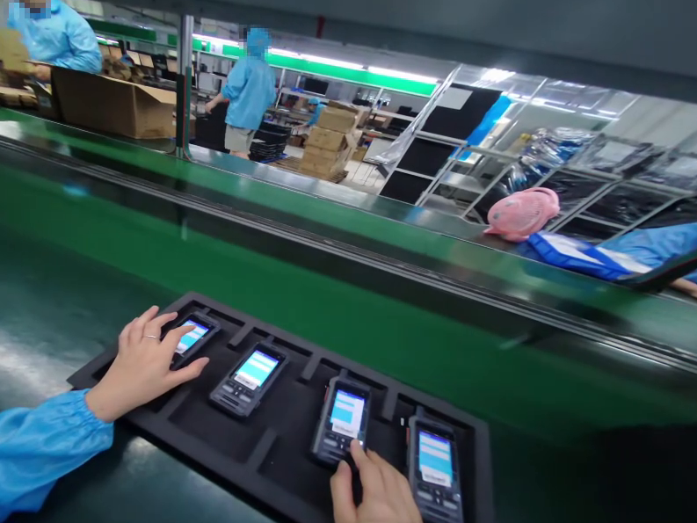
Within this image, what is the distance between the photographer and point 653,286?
1.371 meters

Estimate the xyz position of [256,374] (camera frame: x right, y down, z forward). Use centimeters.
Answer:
(-12.0, 19.6, 34.2)

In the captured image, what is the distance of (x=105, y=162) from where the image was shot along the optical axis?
4.503 feet

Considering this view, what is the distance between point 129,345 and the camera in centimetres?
27.0

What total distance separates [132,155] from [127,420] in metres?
1.677

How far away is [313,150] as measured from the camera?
3.214m

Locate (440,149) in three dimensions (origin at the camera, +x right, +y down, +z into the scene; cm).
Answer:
(86.1, -149.3, 322.8)

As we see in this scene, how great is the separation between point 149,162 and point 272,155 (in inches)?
104.53

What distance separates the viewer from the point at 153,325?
289 mm

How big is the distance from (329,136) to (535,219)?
2.335 m

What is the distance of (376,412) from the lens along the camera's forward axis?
37.5 centimetres

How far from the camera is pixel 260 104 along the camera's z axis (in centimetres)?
234.5

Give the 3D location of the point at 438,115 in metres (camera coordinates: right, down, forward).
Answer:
(0.759, -1.769, 2.926)

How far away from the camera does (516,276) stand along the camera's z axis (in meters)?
1.496

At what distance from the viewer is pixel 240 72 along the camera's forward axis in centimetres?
204.9
